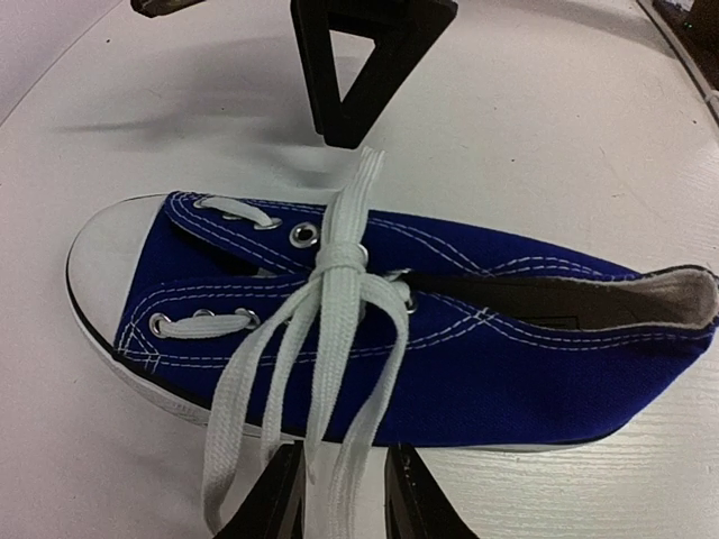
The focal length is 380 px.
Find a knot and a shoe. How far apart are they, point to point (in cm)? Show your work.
Knot: at (338, 253), depth ~ 10.1 cm
Shoe: at (506, 341), depth ~ 10.8 cm
Offset across the image ~ 5.7 cm
Depth offset = 10.8 - 10.1 = 0.7 cm
Distance = sqrt(offset across the image**2 + depth offset**2) = sqrt(5.7**2 + 0.7**2) = 5.7 cm
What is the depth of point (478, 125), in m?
0.21
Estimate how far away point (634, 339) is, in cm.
9.1
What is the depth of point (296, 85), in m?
0.24
